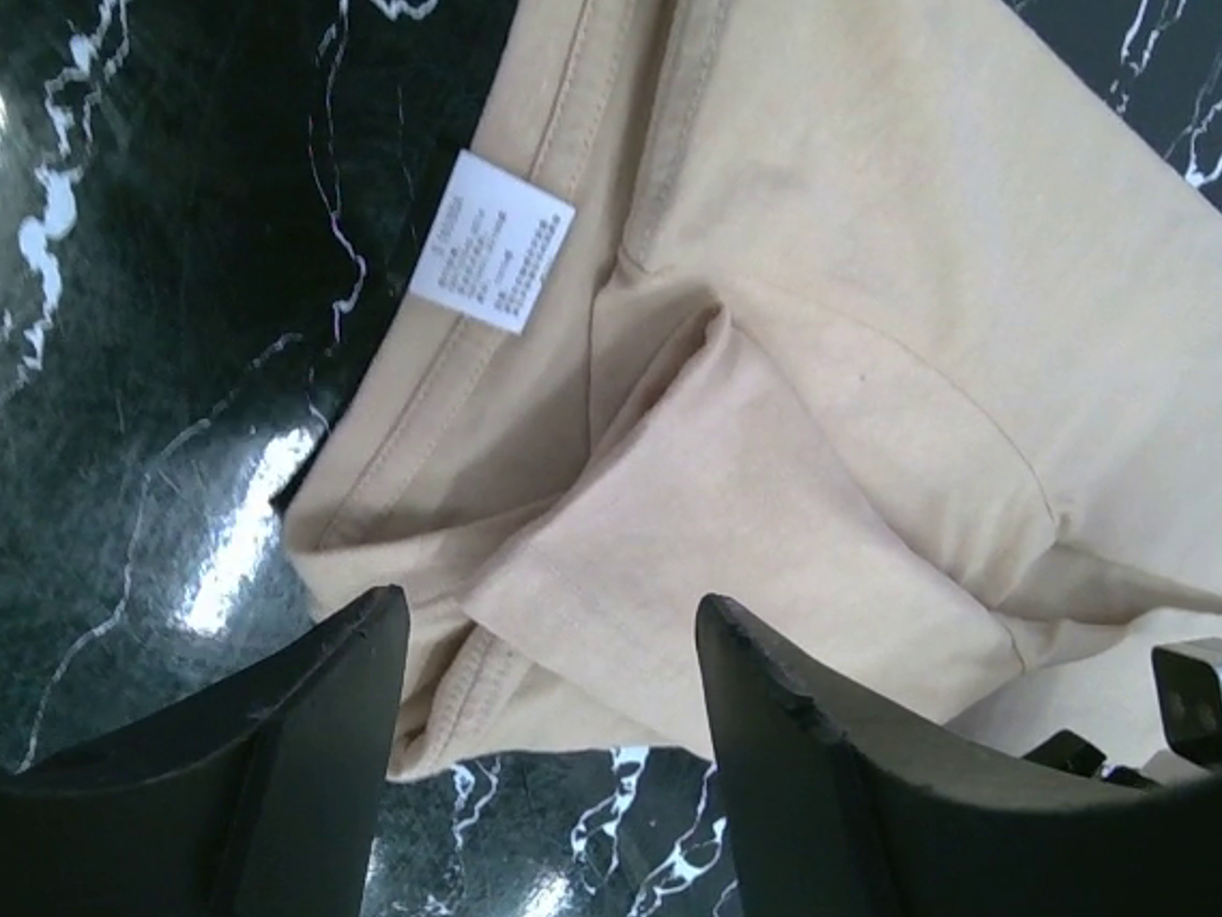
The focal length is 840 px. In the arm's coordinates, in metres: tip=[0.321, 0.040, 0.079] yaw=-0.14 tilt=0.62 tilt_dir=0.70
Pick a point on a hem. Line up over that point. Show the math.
Hem: at (434, 720)
Going straight down, the gripper lands at: (439, 481)
Offset right in the image ≈ -0.009 m
Offset up in the image ≈ -0.059 m
Image right, in the arm's axes = (cos(yaw), sin(yaw)) = (cos(-0.14), sin(-0.14)) = (0.990, -0.140)
Image up, in the arm's axes = (-sin(yaw), cos(yaw)) = (0.140, 0.990)
Move = offset right × image right + offset up × image up = -0.009 × (0.990, -0.140) + (-0.059) × (0.140, 0.990) = (-0.017, -0.057) m
Goal = tip + move = (0.321, 0.040) + (-0.017, -0.057) = (0.304, -0.017) m
Distance to move = √((-0.017)² + (-0.057)²) = 0.059 m
Already lined up (within 0.02 m)? 0.059 ≥ 0.02, so no
